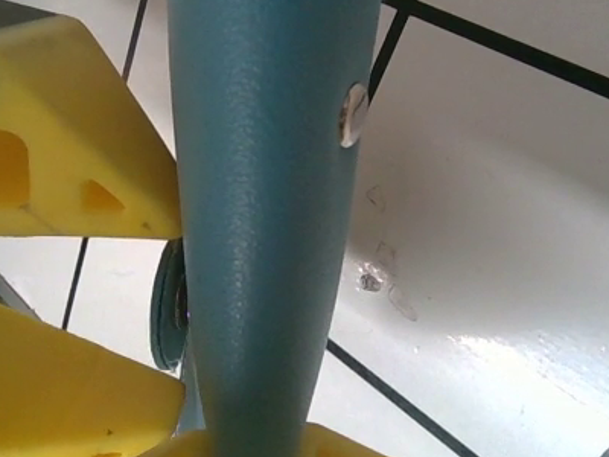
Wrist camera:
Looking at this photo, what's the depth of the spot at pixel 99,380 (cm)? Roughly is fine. Approximately 11 cm.
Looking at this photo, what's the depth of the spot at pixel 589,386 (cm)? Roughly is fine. Approximately 15 cm.
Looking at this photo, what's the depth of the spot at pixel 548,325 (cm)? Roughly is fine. Approximately 16 cm.
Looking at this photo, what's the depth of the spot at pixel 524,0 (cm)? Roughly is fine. Approximately 15 cm.
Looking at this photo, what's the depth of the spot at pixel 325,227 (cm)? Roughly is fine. Approximately 6 cm.
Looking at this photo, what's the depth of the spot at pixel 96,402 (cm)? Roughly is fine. Approximately 11 cm.
